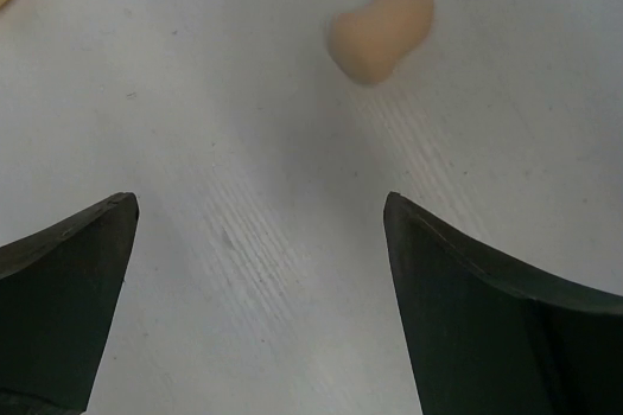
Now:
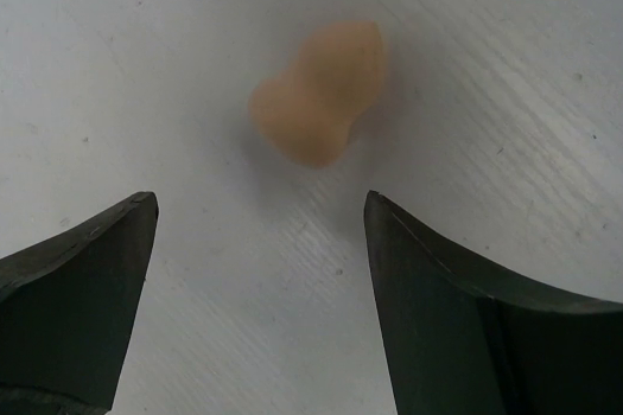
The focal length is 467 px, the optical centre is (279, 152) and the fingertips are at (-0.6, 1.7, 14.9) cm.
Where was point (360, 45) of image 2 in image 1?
[418, 7]
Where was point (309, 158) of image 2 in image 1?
[360, 77]
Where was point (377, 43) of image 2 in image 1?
[430, 9]
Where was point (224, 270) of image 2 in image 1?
[264, 157]
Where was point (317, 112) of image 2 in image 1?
[375, 46]
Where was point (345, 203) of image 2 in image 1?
[377, 120]
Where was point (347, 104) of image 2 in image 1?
[397, 46]
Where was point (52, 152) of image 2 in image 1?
[140, 36]
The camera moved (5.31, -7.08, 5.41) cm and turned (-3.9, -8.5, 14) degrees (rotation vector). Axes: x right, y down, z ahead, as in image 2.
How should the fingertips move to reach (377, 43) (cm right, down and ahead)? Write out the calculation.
In image 1: (430, 9)
Lens distortion: small
Corrected for the turn = (430, 9) rotated by (3.9, 8.5, -14) degrees = (468, -80)
Shift in y = -80 - 43 = -123 px
Pixels from centre = -80 - 152 = -232 px
Depth = (focal length × move down - pixels from centre × move ahead) / shift = (467 × (-7.08) - (-232) × 5.41) / (-123) = (-3306.36 - (-1255.12)) / (-123) = -2051.24 / (-123) = 16.7 cm
Right of the camera = (x - centre x) × depth / focal length = (377 - 279) × 16.7 / 467 = 3.5 cm
Down from the camera = (y - centre y) × depth / focal length = (43 - 152) × 16.7 / 467 = -3.9 cm
From the fingertips = (right, down, depth) - fingertips = (3.5, -3.9, 16.7) - (-0.6, 1.7, 14.9) = (4.1, -5.6, 1.8) cm
If I closed now, would that point be between the fingertips? no
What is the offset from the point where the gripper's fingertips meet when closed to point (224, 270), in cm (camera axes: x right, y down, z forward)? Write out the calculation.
In image 1: (264, 157)
Lens distortion: small
Corrected for the turn = (264, 157) rotated by (3.9, 8.5, -14) degrees = (331, 120)
Shift in y = 120 - 270 = -150 px
Pixels from centre = 120 - 152 = -32 px
Depth = (focal length × move down - pixels from centre × move ahead) / shift = (467 × (-7.08) - (-32) × 5.41) / (-150) = (-3306.36 - (-173.12)) / (-150) = -3133.24 / (-150) = 20.9 cm
Right of the camera = (x - centre x) × depth / focal length = (224 - 279) × 20.9 / 467 = -2.5 cm
Down from the camera = (y - centre y) × depth / focal length = (270 - 152) × 20.9 / 467 = 5.3 cm
From the fingertips = (right, down, depth) - fingertips = (-2.5, 5.3, 20.9) - (-0.6, 1.7, 14.9) = (-1.9, 3.6, 6.0) cm
If I closed now, would that point be between the fingertips? no
